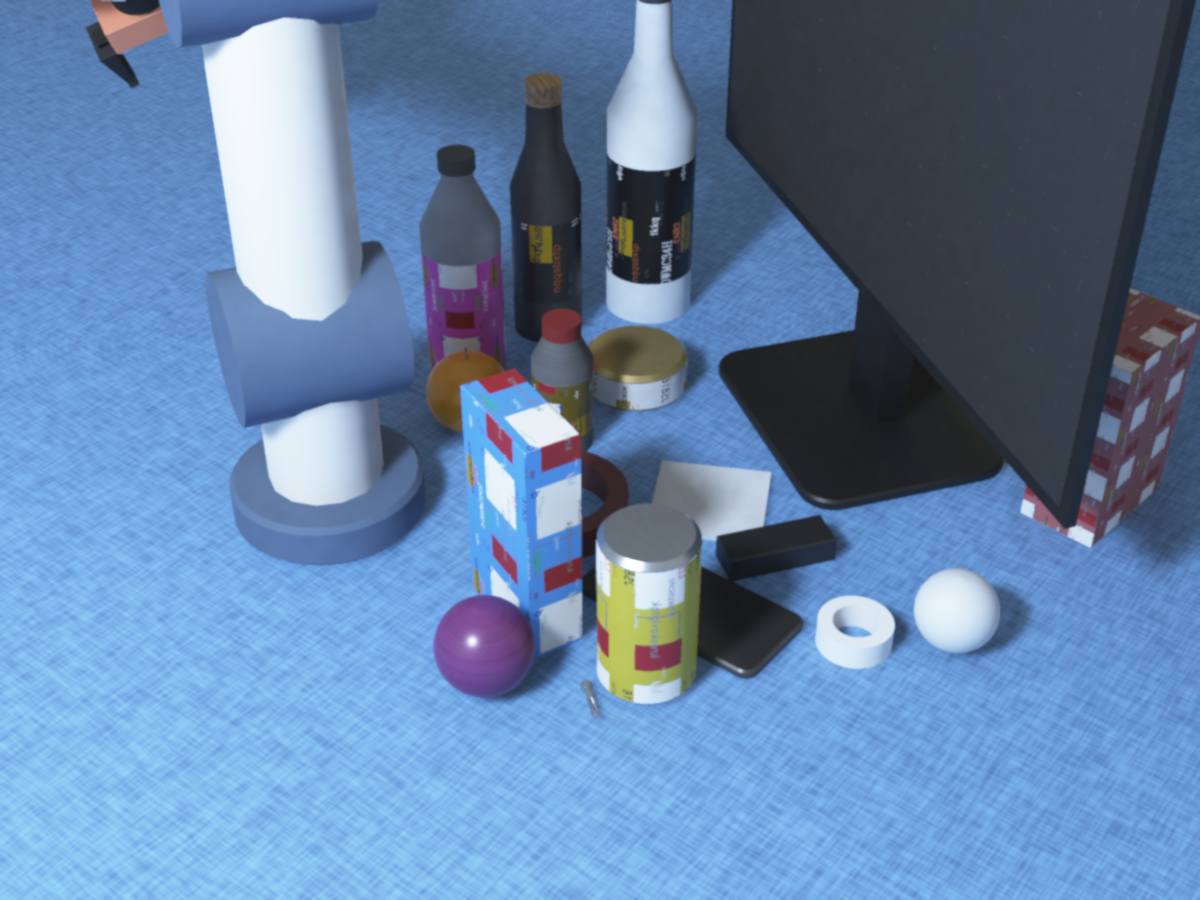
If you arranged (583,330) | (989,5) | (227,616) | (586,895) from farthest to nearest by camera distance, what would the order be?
1. (583,330)
2. (227,616)
3. (989,5)
4. (586,895)

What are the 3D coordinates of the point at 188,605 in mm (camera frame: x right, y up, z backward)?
(-289, -109, -1128)

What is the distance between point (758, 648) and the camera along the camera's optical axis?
108.2cm

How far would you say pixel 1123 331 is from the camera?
1129mm

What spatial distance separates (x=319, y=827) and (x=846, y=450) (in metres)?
0.517

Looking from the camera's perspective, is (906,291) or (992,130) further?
(906,291)

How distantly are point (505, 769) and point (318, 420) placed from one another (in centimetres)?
28.4

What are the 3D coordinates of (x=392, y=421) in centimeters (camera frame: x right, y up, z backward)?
(-16.9, 2.3, -130.7)

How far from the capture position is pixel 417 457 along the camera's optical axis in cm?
121.0

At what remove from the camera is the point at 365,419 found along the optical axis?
1.146 meters

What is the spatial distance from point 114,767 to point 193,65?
43.50 inches

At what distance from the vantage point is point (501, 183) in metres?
1.644

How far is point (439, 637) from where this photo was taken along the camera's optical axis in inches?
40.58

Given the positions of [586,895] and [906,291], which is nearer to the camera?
[586,895]

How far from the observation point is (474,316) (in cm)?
129.7

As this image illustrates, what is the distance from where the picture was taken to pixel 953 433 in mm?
1278

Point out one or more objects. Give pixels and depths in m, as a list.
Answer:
- bottle [566,371]: 1.220 m
- can [638,368]: 1.307 m

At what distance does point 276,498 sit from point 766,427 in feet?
1.278
